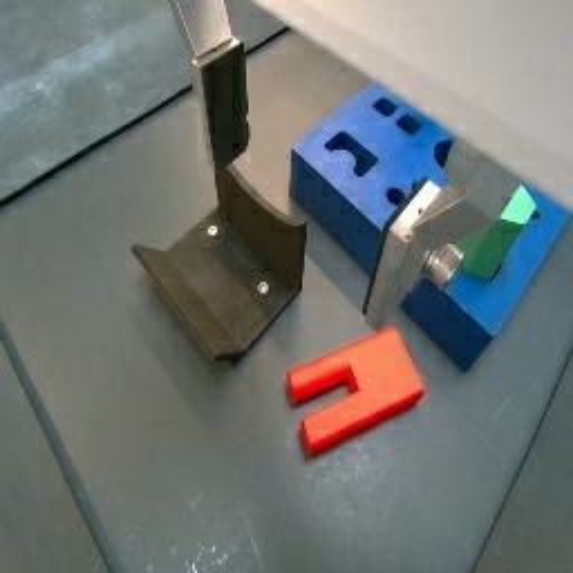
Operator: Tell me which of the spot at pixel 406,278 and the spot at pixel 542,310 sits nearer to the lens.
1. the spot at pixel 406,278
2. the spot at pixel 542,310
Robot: 1.
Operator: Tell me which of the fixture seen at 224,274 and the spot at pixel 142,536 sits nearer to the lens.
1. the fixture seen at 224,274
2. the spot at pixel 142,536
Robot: 2.
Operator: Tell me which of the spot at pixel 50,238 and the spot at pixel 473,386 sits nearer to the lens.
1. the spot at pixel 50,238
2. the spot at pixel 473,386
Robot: 2.
